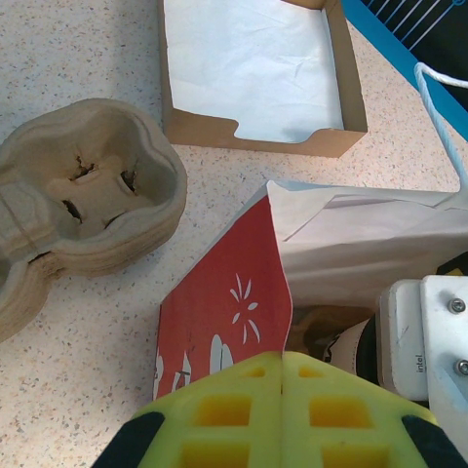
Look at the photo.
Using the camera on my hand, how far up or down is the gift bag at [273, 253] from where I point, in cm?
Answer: up by 2.1 cm
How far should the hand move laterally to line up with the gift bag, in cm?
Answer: left by 0.3 cm
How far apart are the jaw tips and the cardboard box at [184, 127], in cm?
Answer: 29.9 cm
